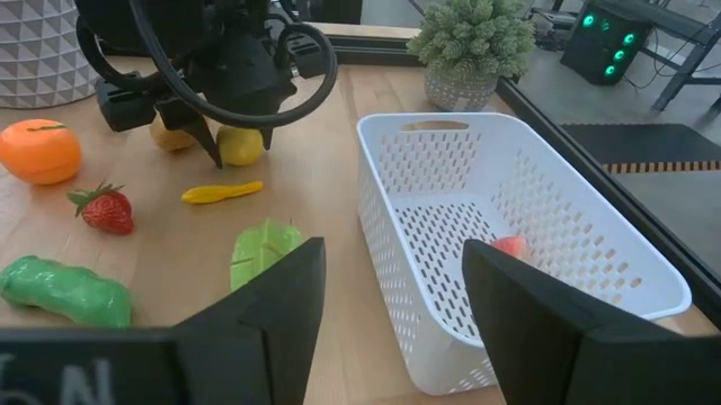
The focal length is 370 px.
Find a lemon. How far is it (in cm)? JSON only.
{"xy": [239, 144], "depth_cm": 34.2}
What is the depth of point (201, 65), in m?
0.26
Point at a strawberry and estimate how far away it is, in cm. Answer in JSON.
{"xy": [107, 210], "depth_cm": 27.0}
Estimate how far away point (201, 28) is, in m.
0.20
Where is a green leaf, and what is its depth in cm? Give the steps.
Pixel: (265, 253)
Edges: (230, 268), (290, 225)
Apparent size = sqrt((290 - 230)^2 + (268 - 225)^2) = 74 px
True size: about 5.1 cm
Distance from the camera = focal length * true size / apparent size = 370 * 5.1 / 74 = 25.5 cm
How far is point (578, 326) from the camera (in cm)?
6.2
